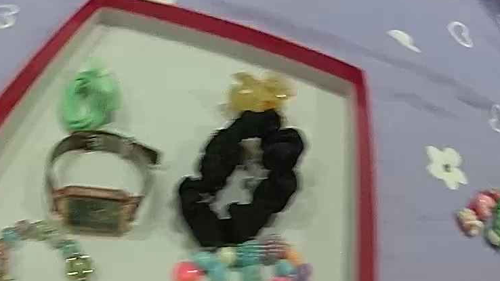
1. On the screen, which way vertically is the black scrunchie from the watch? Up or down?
Up.
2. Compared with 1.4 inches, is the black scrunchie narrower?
No.
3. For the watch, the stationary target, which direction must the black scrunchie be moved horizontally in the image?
Left.
